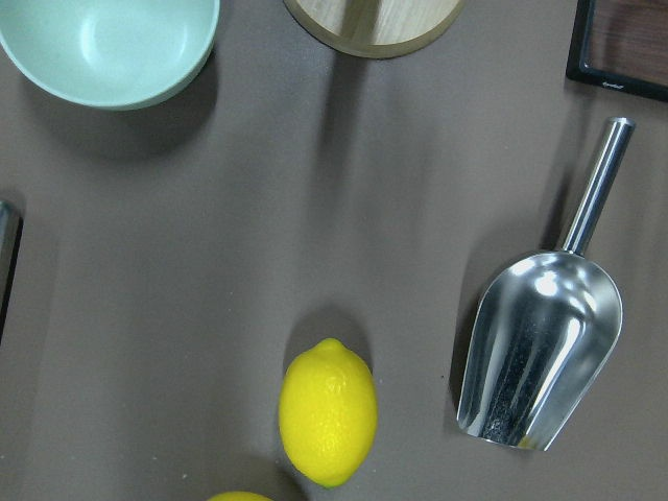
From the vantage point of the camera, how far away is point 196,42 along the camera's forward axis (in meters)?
0.32

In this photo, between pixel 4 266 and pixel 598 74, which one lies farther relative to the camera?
pixel 598 74

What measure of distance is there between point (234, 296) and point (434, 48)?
0.781 ft

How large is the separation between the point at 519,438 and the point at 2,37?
423mm

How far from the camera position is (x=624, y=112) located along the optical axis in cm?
37.5

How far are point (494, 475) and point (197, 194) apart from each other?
30.0 cm

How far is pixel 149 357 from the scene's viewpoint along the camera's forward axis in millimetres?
341

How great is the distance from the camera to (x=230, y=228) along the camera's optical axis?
0.35 metres

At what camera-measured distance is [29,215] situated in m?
0.34

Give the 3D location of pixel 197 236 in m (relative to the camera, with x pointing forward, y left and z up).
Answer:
(0.346, 0.099, 0.009)

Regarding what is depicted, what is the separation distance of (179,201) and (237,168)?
0.05 metres

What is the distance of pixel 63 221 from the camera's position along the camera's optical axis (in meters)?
0.34

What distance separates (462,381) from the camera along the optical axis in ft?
1.12

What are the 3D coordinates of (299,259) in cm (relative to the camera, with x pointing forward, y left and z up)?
(35.1, 2.6, -0.8)

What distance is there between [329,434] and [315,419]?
0.039 ft

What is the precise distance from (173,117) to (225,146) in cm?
4.2

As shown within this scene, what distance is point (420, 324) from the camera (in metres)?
0.36

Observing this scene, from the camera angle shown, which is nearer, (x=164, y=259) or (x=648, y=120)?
(x=164, y=259)

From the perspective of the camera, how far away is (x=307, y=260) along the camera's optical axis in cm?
35.2

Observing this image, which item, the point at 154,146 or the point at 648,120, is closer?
the point at 154,146

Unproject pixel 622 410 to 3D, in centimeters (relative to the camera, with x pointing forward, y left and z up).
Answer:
(36.7, -21.9, -12.4)
